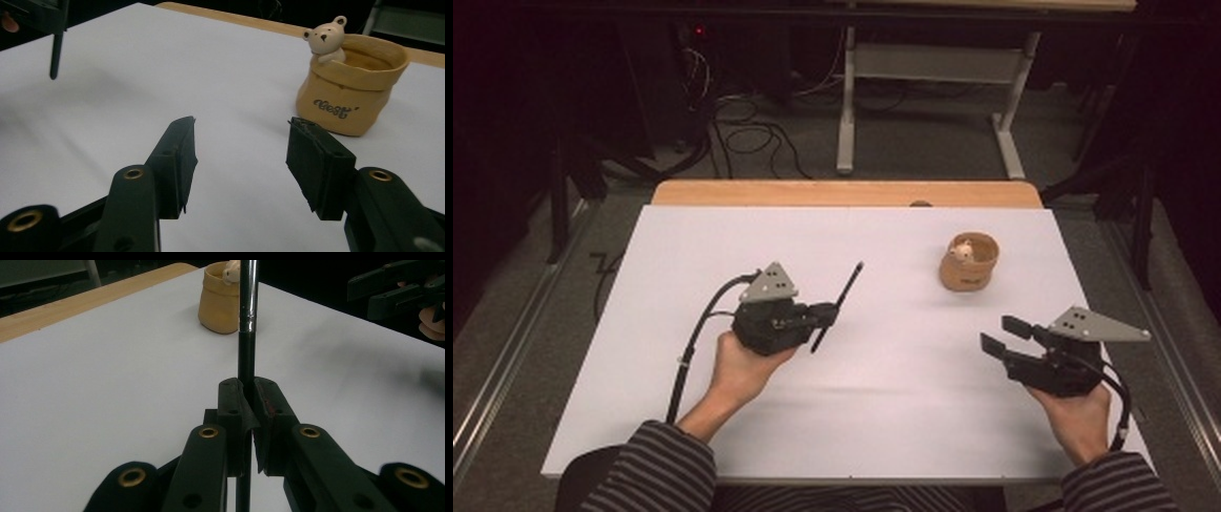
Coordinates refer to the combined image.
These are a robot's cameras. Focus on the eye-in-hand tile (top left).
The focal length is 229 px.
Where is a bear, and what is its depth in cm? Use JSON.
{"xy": [327, 37], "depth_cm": 18.5}
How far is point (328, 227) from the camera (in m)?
0.171
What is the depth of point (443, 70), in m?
0.307
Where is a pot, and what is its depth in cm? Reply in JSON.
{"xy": [351, 89], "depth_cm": 19.6}
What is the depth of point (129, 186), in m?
0.062
